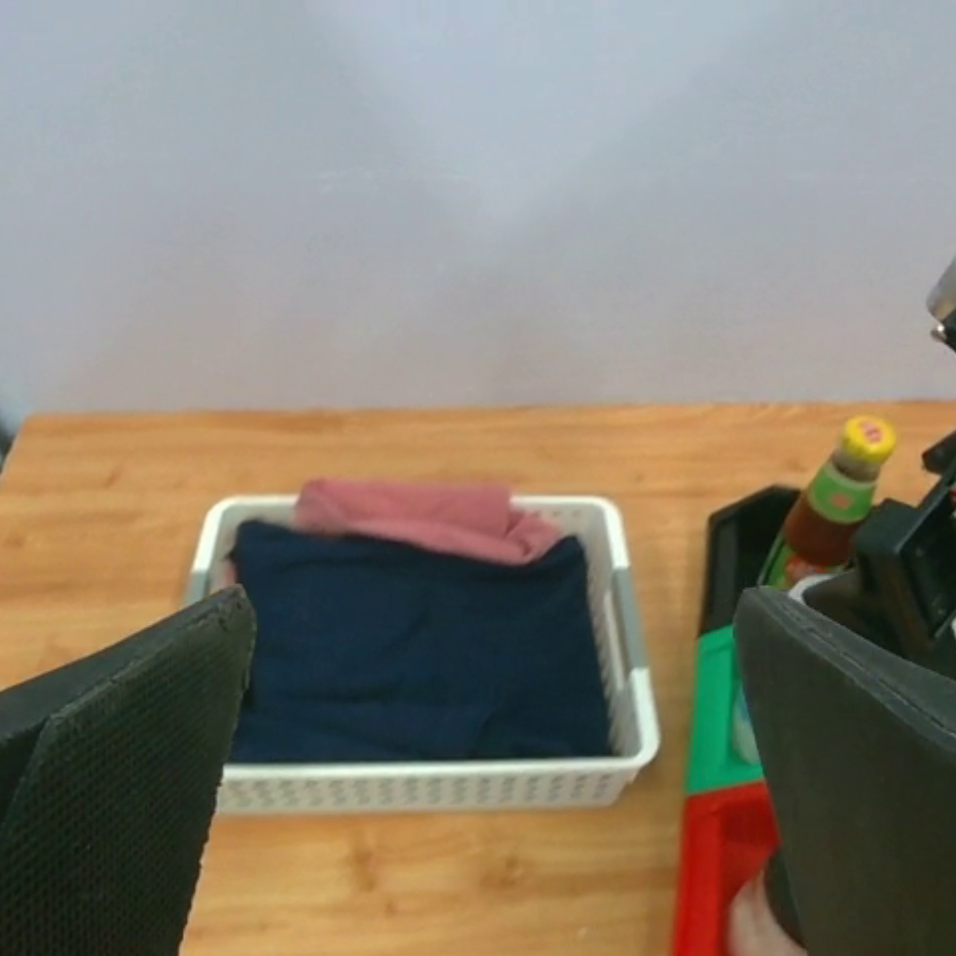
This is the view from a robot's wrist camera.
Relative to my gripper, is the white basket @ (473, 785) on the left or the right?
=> left
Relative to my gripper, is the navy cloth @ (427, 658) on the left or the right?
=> left
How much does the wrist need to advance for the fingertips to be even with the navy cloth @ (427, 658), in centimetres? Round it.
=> approximately 20cm
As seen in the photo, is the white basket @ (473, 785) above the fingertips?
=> no
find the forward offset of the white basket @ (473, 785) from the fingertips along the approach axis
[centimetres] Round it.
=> approximately 11cm
